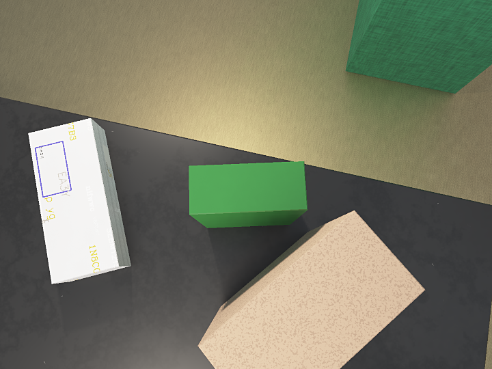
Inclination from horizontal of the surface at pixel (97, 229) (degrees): 0°
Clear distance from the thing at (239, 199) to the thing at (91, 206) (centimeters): 10.2 centimetres
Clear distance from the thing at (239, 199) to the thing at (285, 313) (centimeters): 2.1 centimetres
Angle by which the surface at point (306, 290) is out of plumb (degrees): 90°
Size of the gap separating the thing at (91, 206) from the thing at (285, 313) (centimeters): 12.1 centimetres
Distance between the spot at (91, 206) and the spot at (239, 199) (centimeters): 20.2 centimetres
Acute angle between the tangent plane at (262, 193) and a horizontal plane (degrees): 0°
